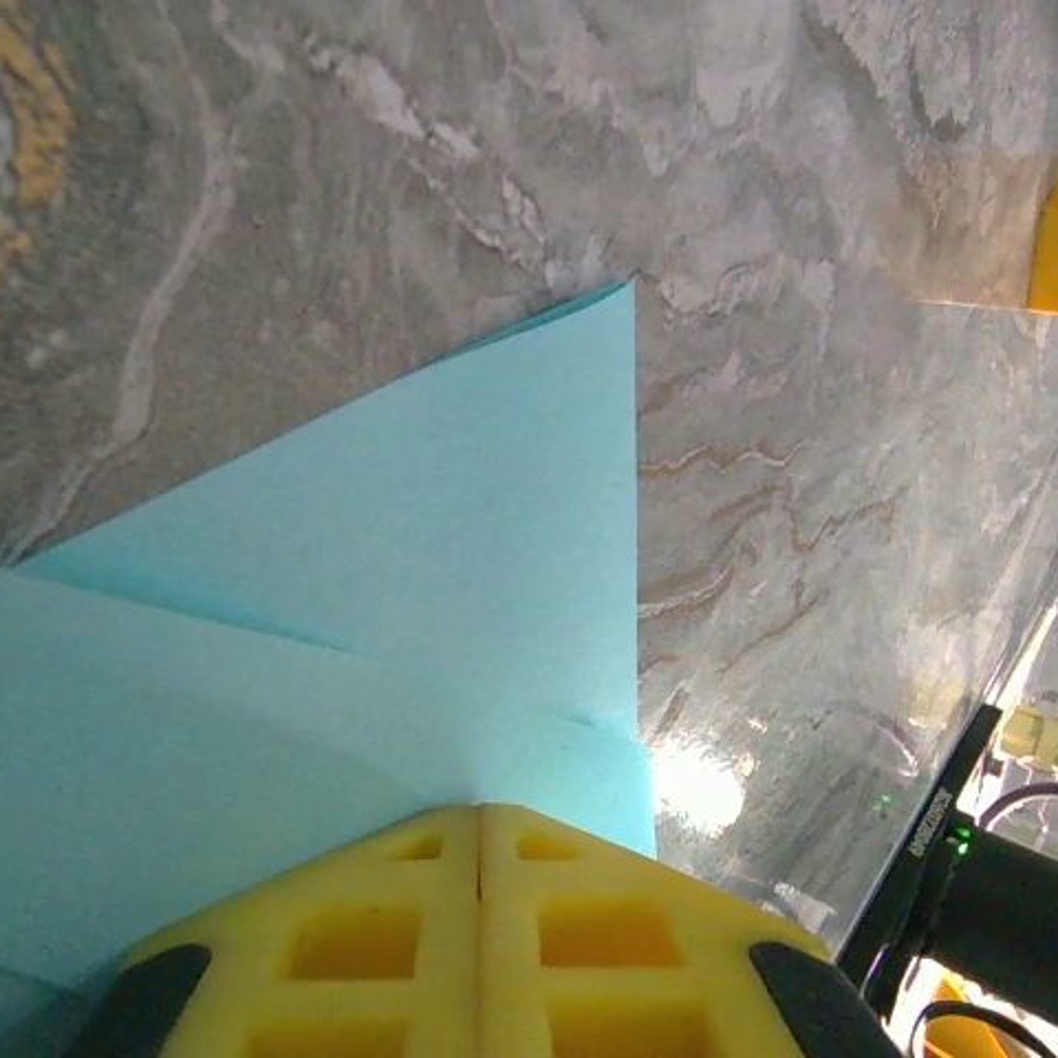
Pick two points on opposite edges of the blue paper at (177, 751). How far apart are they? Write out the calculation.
Physical size: about 2.5 cm
Endpoints: (129, 942), (211, 621)
Apparent size = sqrt((211 - 129)^2 + (942 - 621)^2) = 331 px
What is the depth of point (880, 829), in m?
0.306
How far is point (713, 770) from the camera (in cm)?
15.2
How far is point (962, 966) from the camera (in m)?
0.356
